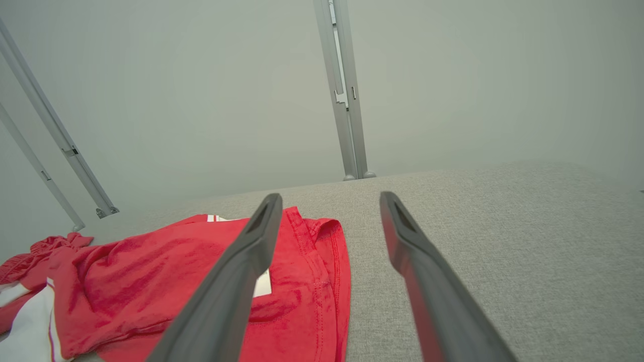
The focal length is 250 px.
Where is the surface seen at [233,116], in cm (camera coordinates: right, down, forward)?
(-27.2, -19.6, 76.3)

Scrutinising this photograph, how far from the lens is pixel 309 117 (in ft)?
2.417

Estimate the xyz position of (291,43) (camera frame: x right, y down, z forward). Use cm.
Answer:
(-8.2, -36.2, 65.3)

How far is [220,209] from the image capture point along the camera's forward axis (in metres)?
0.473

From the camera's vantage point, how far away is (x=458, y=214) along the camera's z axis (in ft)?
1.074

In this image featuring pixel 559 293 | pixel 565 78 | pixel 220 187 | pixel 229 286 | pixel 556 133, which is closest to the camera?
pixel 229 286

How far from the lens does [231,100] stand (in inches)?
29.22

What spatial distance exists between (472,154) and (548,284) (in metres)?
0.583

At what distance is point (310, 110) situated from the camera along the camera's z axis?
2.384ft

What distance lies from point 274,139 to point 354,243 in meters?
0.546

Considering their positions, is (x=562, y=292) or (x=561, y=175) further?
(x=561, y=175)

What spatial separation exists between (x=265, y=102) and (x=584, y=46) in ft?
2.710

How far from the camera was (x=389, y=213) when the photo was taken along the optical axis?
0.311 feet

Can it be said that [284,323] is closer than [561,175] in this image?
Yes

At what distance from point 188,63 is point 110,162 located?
52.0 centimetres

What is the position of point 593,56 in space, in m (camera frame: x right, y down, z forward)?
(0.667, -0.304, 0.572)

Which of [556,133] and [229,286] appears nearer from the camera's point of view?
[229,286]

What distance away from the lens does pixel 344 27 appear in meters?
0.626

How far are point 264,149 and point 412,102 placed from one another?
18.22 inches

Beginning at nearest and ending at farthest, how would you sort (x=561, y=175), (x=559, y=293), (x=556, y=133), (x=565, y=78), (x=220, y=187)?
1. (x=559, y=293)
2. (x=561, y=175)
3. (x=565, y=78)
4. (x=556, y=133)
5. (x=220, y=187)

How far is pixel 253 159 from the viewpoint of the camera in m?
0.820

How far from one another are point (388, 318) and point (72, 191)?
1.194 meters

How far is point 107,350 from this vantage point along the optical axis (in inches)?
9.21
